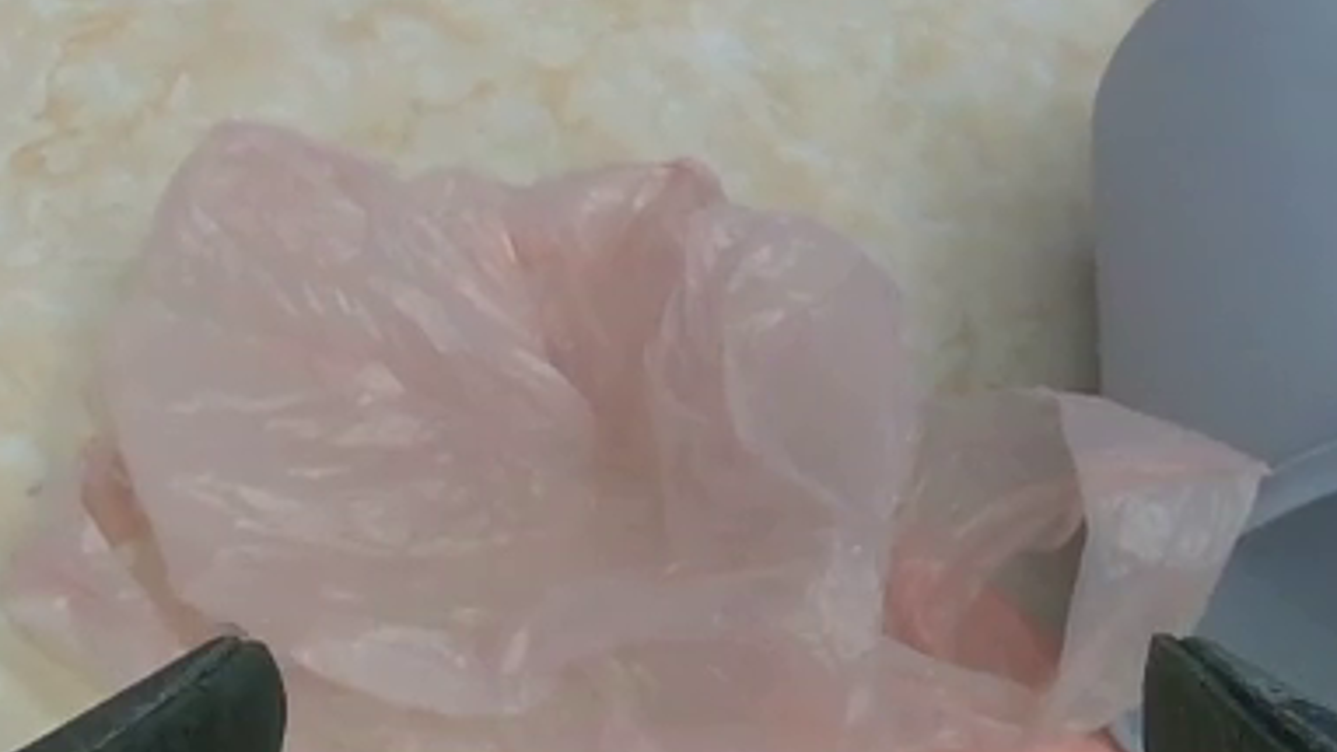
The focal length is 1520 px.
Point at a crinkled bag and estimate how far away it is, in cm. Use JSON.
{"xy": [523, 449], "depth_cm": 48.5}
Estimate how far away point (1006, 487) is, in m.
0.454
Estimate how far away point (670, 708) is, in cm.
41.5
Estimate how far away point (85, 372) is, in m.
0.527
